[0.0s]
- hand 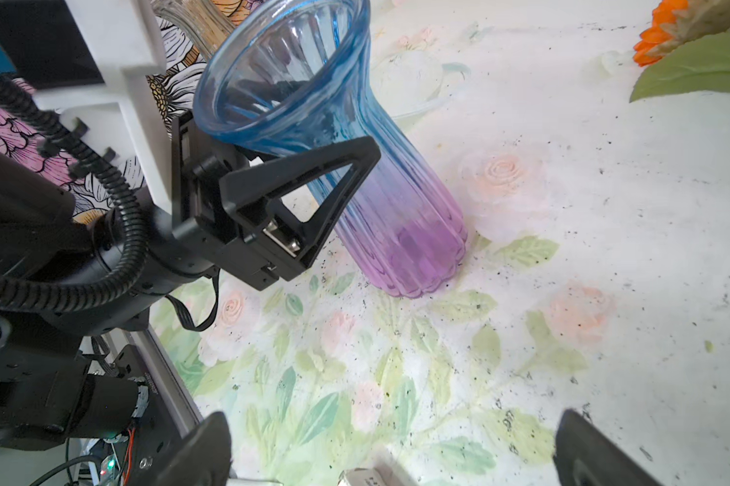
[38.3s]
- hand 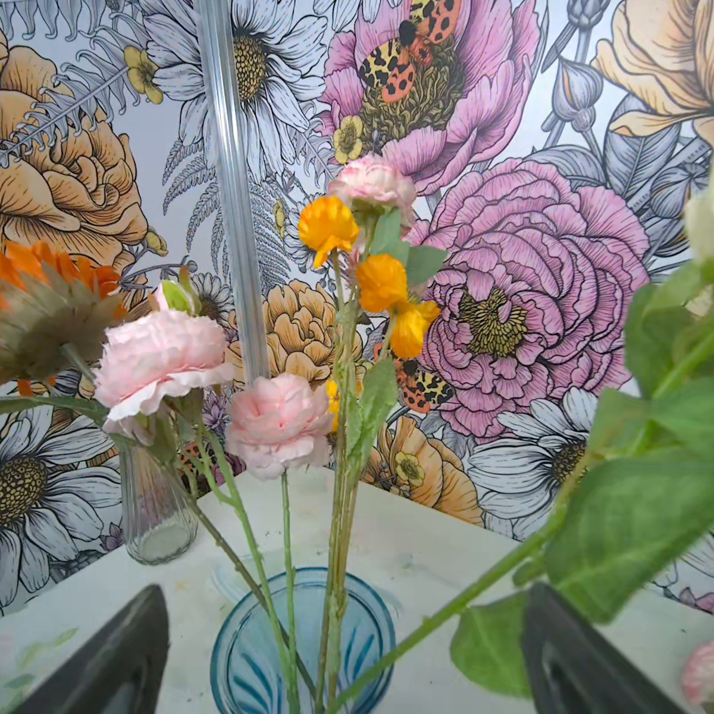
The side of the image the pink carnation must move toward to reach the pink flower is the right.
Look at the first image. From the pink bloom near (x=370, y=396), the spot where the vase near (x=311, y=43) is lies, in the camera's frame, 0.029 m left, 0.243 m up and 0.099 m back.
